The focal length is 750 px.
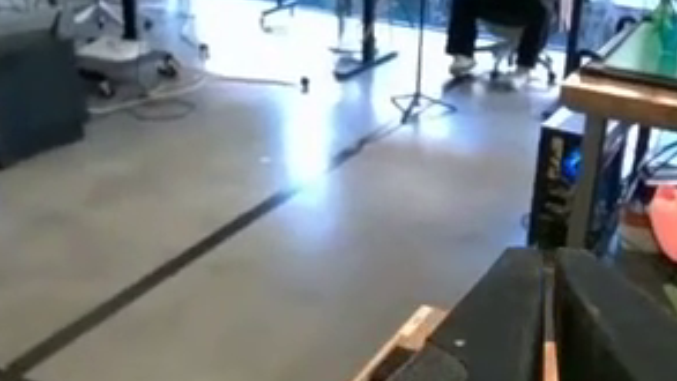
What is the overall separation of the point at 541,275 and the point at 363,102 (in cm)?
412.4

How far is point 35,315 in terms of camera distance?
2394 mm

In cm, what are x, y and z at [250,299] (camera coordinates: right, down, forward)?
(-26.3, 34.2, 247.6)

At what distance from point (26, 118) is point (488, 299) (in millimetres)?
3541

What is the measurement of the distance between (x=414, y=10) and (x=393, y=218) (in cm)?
236.4

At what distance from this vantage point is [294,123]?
3.880m

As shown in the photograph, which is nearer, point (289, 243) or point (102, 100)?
point (289, 243)

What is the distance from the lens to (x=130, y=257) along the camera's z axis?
8.865 ft

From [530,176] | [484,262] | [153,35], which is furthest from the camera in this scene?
[153,35]

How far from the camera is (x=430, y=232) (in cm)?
287.3

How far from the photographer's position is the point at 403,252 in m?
2.729

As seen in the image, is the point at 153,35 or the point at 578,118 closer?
the point at 578,118

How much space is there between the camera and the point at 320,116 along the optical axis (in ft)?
13.082

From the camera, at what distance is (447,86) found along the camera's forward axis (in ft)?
14.540

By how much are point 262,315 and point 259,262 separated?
323 millimetres

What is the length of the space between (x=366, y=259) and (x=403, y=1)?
271.5cm

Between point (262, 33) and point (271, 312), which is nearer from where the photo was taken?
point (271, 312)

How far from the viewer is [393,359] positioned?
798mm

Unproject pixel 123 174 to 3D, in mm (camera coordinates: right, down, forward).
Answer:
(-865, -71, 3305)

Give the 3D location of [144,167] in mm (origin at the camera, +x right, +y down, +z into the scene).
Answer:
(-802, -103, 3383)

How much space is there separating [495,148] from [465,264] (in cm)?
111.0

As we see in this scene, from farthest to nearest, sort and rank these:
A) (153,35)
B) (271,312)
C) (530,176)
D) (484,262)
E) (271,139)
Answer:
1. (153,35)
2. (271,139)
3. (530,176)
4. (484,262)
5. (271,312)

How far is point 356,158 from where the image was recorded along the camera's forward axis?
3.495 metres
